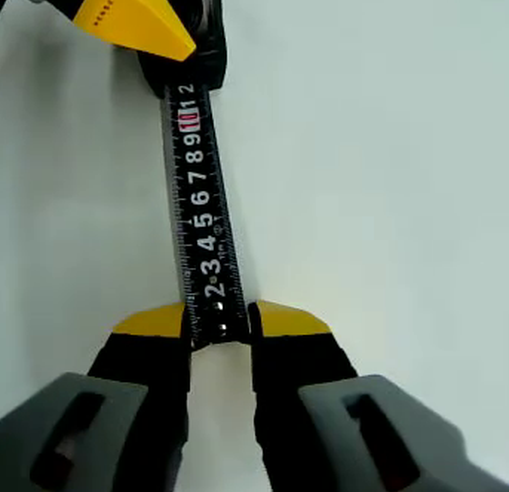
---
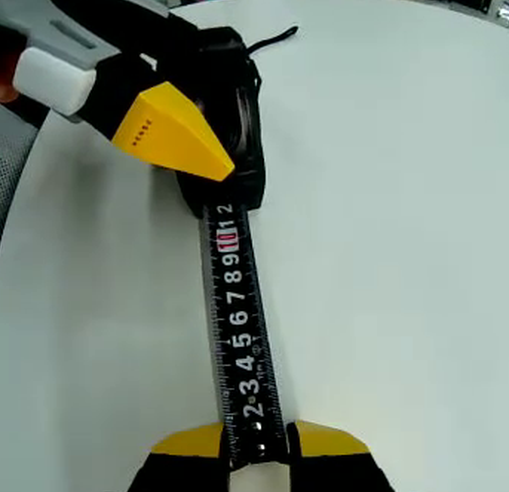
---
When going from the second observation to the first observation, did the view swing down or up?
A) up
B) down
B) down
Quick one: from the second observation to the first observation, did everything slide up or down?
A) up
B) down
A) up
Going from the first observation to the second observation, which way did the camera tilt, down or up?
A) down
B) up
B) up
